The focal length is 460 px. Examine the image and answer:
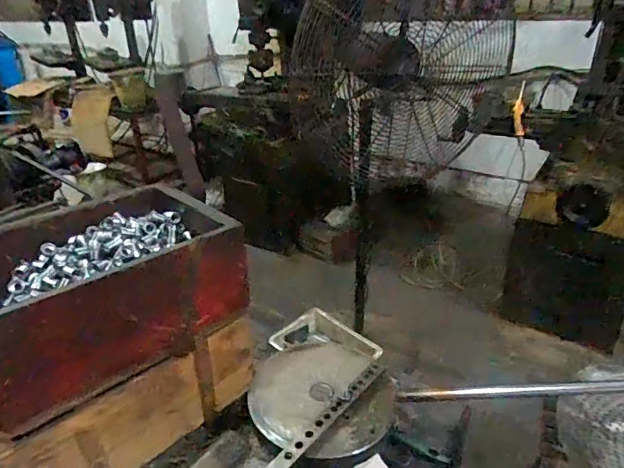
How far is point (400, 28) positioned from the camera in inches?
46.84

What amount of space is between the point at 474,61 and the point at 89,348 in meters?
1.357

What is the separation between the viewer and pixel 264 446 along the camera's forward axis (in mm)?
577

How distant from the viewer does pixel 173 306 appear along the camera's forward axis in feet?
2.008

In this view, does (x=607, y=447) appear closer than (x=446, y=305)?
Yes

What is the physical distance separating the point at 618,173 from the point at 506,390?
143.2 centimetres

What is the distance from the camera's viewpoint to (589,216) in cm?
181.6

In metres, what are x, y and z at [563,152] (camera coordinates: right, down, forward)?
(1.017, -0.330, 1.894)

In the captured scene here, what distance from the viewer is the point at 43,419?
0.537 metres

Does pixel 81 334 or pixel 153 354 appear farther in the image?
pixel 153 354

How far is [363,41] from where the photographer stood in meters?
1.239

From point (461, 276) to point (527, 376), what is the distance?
1.697 ft

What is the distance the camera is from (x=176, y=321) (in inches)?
24.60

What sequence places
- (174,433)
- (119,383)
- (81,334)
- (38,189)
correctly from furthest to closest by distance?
(38,189) → (174,433) → (119,383) → (81,334)

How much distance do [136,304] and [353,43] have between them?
3.122 ft

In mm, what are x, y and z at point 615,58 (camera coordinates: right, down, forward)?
(1172, -679, 1809)

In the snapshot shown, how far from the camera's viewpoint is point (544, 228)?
1.953 m

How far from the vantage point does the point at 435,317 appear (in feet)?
7.383

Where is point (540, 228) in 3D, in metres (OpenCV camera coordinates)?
(0.954, -0.023, 1.960)

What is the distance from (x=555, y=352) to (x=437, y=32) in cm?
154.4

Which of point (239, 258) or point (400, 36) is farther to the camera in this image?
point (400, 36)

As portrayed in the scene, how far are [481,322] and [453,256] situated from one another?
1.096 ft

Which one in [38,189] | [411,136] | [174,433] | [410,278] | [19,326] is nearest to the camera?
[19,326]
